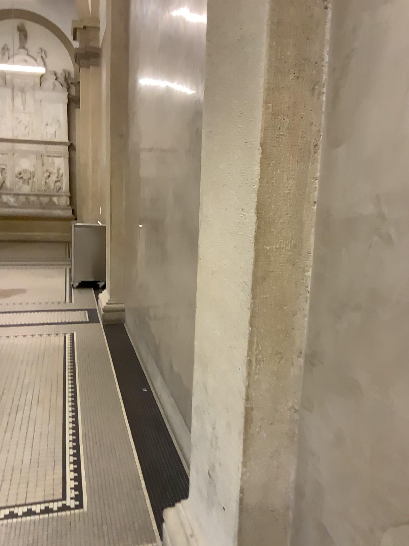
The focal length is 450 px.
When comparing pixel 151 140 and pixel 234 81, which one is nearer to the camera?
pixel 234 81

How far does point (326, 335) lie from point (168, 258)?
189 centimetres

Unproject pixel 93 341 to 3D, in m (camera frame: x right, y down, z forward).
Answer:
(-1.14, 0.71, 4.65)

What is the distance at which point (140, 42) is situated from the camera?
410 cm

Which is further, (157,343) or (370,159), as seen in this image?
(157,343)

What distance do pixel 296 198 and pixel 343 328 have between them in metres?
0.36

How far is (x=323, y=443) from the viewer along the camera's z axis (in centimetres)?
119

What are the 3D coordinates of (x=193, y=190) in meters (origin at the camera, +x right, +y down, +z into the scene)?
(-0.06, -0.42, 2.37)

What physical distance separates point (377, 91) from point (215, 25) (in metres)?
0.76

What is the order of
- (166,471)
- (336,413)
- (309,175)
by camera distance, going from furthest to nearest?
(166,471) > (309,175) > (336,413)

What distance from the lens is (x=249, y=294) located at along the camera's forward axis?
4.06 ft

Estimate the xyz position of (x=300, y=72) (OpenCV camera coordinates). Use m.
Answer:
(0.24, -0.51, 1.16)

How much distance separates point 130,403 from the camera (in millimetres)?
3311

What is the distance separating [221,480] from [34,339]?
360 centimetres

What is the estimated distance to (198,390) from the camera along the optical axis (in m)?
1.70

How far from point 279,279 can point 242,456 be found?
521 millimetres

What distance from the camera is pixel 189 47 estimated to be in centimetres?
237

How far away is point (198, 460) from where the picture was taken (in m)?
1.71

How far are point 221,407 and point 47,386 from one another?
2.49m

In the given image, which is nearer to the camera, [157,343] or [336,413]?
[336,413]

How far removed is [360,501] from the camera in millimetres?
1055

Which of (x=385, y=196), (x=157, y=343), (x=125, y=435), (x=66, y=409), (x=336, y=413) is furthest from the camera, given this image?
(x=157, y=343)

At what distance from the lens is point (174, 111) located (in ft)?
9.10
